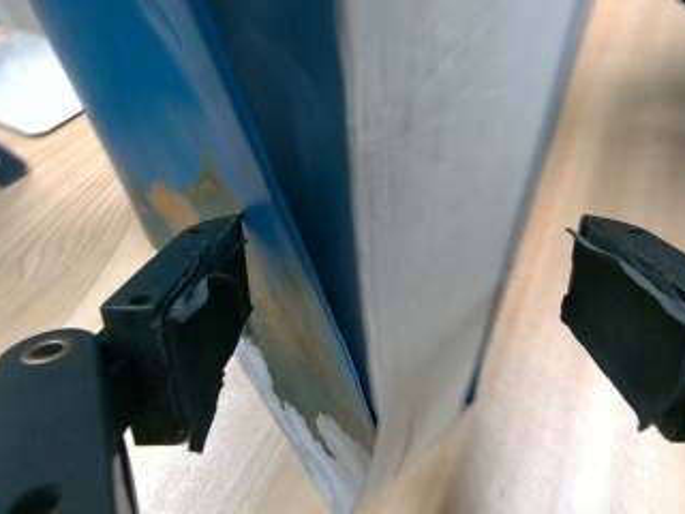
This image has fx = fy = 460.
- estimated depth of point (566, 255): 18.9 cm
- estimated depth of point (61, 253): 20.9 cm
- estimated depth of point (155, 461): 14.9 cm
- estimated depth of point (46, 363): 6.6 cm
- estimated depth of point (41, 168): 25.0 cm
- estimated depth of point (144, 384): 7.1 cm
